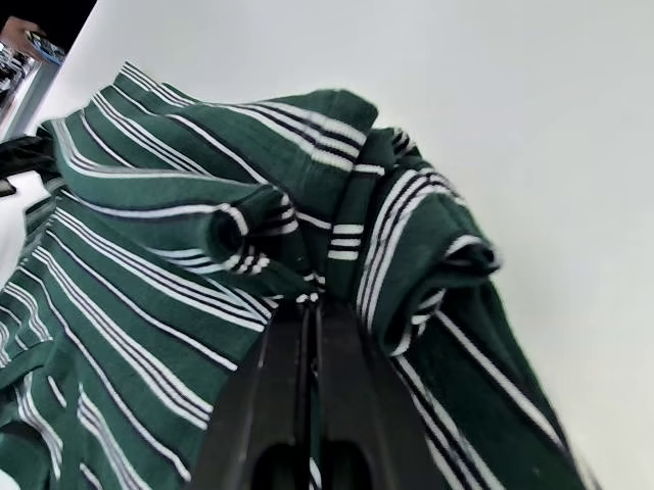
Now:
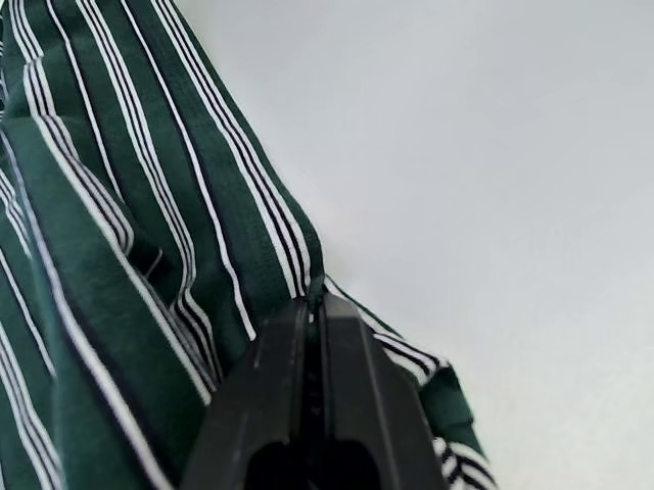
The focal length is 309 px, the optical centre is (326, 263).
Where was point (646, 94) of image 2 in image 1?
out of view
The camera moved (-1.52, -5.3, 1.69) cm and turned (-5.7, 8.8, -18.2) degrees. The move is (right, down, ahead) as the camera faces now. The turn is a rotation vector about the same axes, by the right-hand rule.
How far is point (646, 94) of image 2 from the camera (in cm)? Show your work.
Same point in image 1: out of view, so can't triangulate
Depth by eye: about 11.7 cm
